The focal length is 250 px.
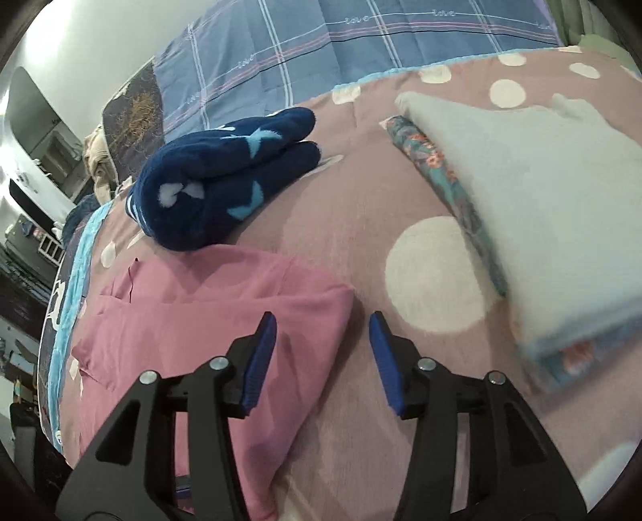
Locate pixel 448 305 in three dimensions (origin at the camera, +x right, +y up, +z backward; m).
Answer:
(0.061, -0.024, -0.105)

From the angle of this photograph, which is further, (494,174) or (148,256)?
(148,256)

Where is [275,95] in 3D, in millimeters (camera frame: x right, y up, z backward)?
(-128, 442, -580)

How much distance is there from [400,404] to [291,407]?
62mm

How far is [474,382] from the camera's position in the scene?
0.07 meters

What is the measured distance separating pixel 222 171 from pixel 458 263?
18.6 cm

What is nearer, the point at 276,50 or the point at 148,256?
the point at 148,256

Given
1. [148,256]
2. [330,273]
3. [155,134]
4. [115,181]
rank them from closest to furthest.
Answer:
1. [330,273]
2. [148,256]
3. [155,134]
4. [115,181]

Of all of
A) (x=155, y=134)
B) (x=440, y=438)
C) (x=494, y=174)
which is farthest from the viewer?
(x=155, y=134)

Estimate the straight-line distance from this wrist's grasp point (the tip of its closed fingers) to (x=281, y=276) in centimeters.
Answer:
4.1

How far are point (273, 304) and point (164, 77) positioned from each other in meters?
1.07

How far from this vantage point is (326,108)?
0.44 m

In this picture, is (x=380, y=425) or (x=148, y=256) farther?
(x=148, y=256)

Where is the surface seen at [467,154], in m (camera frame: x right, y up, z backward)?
(0.062, 0.043, -0.085)

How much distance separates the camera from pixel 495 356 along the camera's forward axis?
8.1 cm

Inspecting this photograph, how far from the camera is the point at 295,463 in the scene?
8.9cm

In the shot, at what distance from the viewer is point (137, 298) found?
0.744 ft

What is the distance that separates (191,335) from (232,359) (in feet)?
0.31

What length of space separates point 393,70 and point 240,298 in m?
0.59

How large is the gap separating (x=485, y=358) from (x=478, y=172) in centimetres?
7.7

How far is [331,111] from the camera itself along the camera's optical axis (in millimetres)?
427

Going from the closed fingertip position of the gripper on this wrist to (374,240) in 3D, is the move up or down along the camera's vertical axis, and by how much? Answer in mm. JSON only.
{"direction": "up", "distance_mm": 45}

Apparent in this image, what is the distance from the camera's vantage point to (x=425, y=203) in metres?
0.15

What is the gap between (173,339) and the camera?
15.5 centimetres

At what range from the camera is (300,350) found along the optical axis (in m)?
0.12

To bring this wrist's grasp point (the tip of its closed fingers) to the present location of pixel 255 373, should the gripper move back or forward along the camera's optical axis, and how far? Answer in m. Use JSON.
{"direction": "back", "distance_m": 0.050}

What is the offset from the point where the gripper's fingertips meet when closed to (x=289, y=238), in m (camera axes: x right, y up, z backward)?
(-0.024, 0.048, -0.048)
